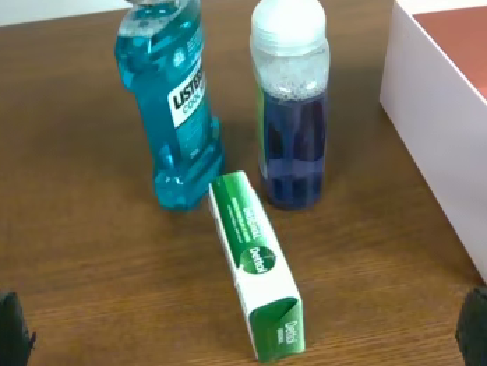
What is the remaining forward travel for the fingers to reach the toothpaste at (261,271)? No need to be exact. 10 centimetres
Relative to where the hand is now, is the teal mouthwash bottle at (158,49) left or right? Left
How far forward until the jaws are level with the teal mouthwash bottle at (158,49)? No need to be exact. 17 centimetres
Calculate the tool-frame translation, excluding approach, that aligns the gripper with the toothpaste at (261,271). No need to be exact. Right: 1 centimetre, down: 7 centimetres
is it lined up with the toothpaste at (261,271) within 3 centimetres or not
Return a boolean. False
